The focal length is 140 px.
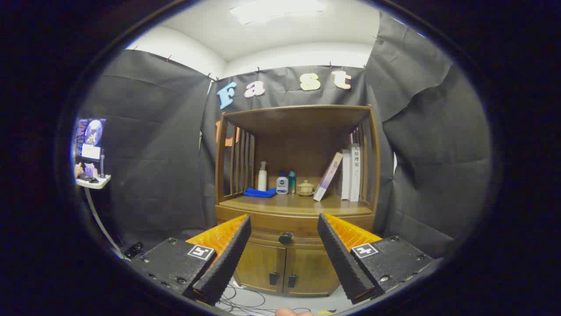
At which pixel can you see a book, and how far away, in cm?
(328, 176), 55.9 cm

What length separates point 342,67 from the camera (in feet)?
3.54

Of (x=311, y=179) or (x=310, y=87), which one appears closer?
(x=311, y=179)

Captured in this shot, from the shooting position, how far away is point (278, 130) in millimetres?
698

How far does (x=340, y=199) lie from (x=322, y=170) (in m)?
0.23

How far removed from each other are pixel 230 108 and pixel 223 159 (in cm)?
103.8

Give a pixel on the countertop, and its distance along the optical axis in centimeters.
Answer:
(298, 204), 51.8 centimeters

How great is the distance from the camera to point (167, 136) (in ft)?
2.76

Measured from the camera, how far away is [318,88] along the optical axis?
1113mm

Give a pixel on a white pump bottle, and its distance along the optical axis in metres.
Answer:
[262, 177], 0.753 metres

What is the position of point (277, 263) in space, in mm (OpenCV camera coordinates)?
(-25, 429, 369)

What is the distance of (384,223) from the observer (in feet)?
2.55

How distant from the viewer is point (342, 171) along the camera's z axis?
0.57 metres

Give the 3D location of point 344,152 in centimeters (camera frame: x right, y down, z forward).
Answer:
(25.7, -3.5, 56.3)

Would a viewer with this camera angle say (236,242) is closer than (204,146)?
Yes

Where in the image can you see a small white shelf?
[97,184]

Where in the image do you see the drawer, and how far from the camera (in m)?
(284, 232), 0.385 m

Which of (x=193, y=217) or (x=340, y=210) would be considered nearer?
(x=340, y=210)

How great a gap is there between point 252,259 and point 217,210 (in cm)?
25.3

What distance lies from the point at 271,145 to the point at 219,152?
37.3cm

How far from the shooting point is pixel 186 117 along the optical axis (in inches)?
39.76

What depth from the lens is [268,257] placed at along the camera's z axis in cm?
37.9

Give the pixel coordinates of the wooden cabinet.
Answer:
(296, 184)
